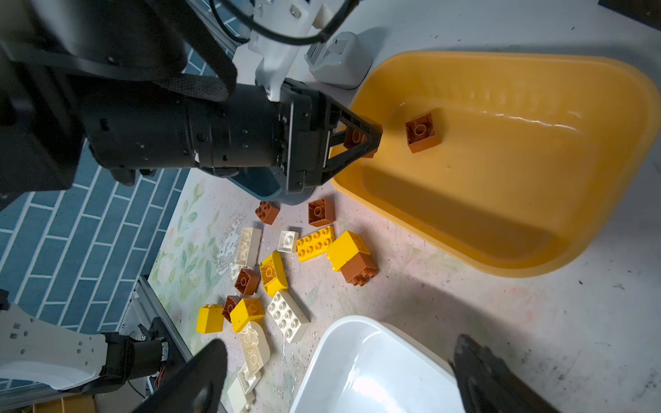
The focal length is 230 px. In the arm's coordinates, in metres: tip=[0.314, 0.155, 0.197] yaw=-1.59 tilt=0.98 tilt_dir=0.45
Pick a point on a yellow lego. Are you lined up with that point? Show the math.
Yellow lego: at (249, 311)
Going straight down, the gripper lands at: (434, 326)
Offset right in the image ≈ -0.263 m
Offset up in the image ≈ 0.014 m
Image right, in the arm's axes = (cos(yaw), sin(yaw)) = (cos(-1.59), sin(-1.59)) = (-0.019, -1.000)
Image up, in the arm's axes = (-sin(yaw), cos(yaw)) = (1.000, -0.019)
Move = offset right × image right + offset up × image up = -0.263 × (-0.019, -1.000) + 0.014 × (1.000, -0.019) = (0.019, 0.263) m
Target = tip + move = (0.314, 0.155) + (0.019, 0.263) = (0.333, 0.418) m
Length of the move = √(0.019² + 0.263²) = 0.264 m
Lined up (within 0.02 m)? 0.264 ≥ 0.02, so no
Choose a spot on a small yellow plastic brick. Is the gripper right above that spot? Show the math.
Small yellow plastic brick: at (313, 245)
Going straight down, the gripper lands at: (434, 326)
Offset right in the image ≈ -0.152 m
Offset up in the image ≈ 0.098 m
Image right, in the arm's axes = (cos(yaw), sin(yaw)) = (cos(-1.59), sin(-1.59)) = (-0.019, -1.000)
Image up, in the arm's axes = (-sin(yaw), cos(yaw)) = (1.000, -0.019)
Move = offset right × image right + offset up × image up = -0.152 × (-0.019, -1.000) + 0.098 × (1.000, -0.019) = (0.101, 0.150) m
Target = tip + move = (0.314, 0.155) + (0.101, 0.150) = (0.415, 0.305) m
Length of the move = √(0.101² + 0.150²) = 0.181 m
Lined up (within 0.02 m)? 0.181 ≥ 0.02, so no
